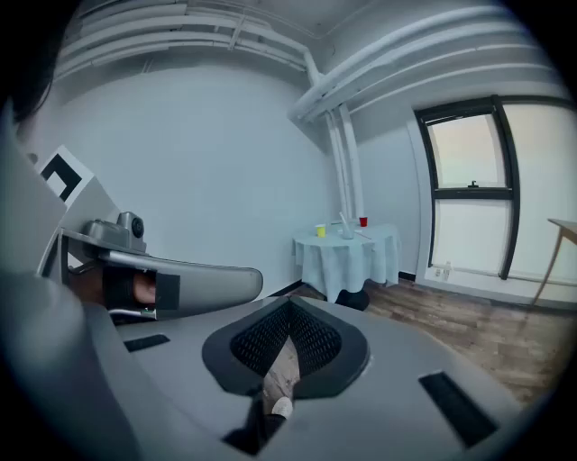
Input: Give an estimate of the distance between the round desk located at column 348, row 257 and the spot at column 298, row 218.
Output: Around 853 millimetres.
Input: dist the spot at column 306, row 303 to the spot at column 394, row 199?
Output: Around 1506 millimetres.
Input: Could you work out the distance between the spot at column 317, row 189 and the spot at column 323, row 122?
Output: Around 946 millimetres.
Input: Estimate the distance between the camera and the spot at column 298, row 218.
Output: Around 1467 millimetres.
Input: Checking: how far is the round desk located at column 348, row 257 from my camera right now?
Output: Around 685 millimetres.
Input: Tell me how far into the scene the spot at column 394, row 199 sits, measured from the camera.
Output: Around 1139 millimetres.
Input: Along the viewing direction, how far away is the spot at column 323, row 122?
Output: Around 1520 millimetres.
Input: Give the 3D distance separating the spot at column 203, row 159 and the spot at column 382, row 309.
Output: Around 1911 millimetres.
